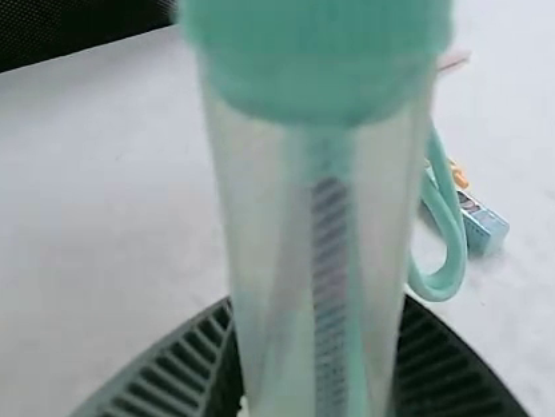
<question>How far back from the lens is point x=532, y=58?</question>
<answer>around 46.7 cm</answer>
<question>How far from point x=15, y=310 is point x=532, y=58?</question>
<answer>around 40.5 cm</answer>
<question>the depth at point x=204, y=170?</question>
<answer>around 36.7 cm</answer>
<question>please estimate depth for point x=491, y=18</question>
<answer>around 52.0 cm</answer>
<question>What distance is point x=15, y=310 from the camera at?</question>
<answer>around 30.8 cm</answer>
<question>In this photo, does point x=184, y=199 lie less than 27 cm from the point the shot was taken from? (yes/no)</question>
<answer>no</answer>
